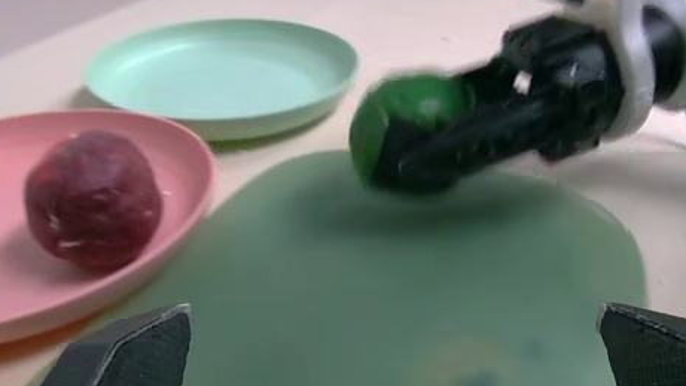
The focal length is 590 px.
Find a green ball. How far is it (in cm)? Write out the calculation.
Location: (429, 100)
Edges: (350, 151), (451, 78)
Apparent span = √((451 − 350)² + (151 − 78)²) = 125 px
Physical span ≈ 5.5 cm
Depth = focal length × physical span / apparent span = 590 × 5.5 / 125 = 26.0 cm
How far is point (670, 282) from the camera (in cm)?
26.0
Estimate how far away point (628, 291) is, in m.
0.254
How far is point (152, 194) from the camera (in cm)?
25.8
